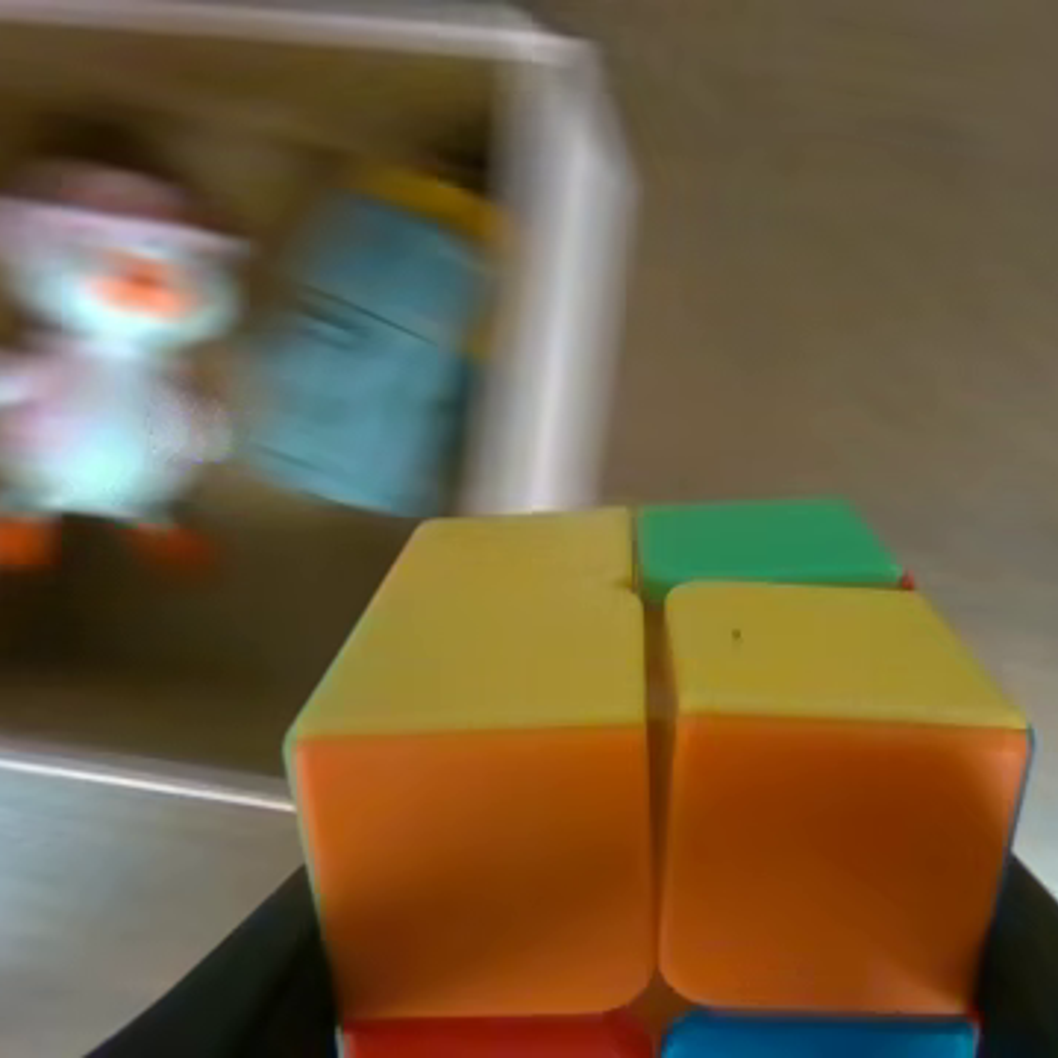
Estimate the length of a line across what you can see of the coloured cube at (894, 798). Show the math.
True size: about 2.5 cm
Edges: (669, 797), (1019, 800)
Apparent size = sqrt((1019 - 669)^2 + (800 - 797)^2) = 350 px
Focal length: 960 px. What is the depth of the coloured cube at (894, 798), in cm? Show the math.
Distance from the camera = focal length * true size / apparent size = 960 * 2.5 / 350 = 6.9 cm
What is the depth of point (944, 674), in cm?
7.0
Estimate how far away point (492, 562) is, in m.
0.095
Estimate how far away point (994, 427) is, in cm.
30.5
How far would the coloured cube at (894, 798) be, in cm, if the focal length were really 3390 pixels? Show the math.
Distance from the camera = focal length * true size / apparent size = 3390 * 2.5 / 350 = 24.2 cm
